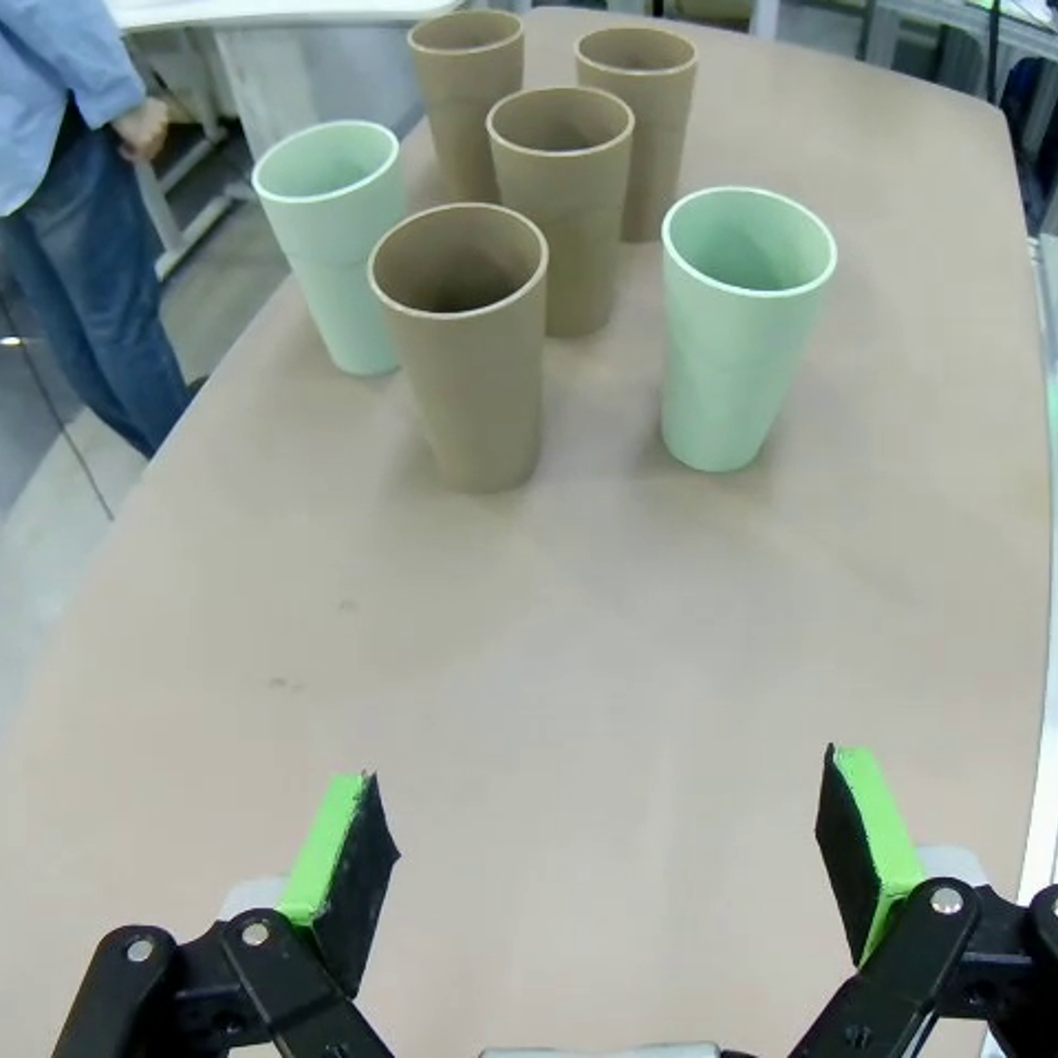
width of the upright cups at (459, 340)? Spell it out. Answer: eight centimetres
depth of the upright cups at (459, 340)
Spell it out. Answer: forty-one centimetres
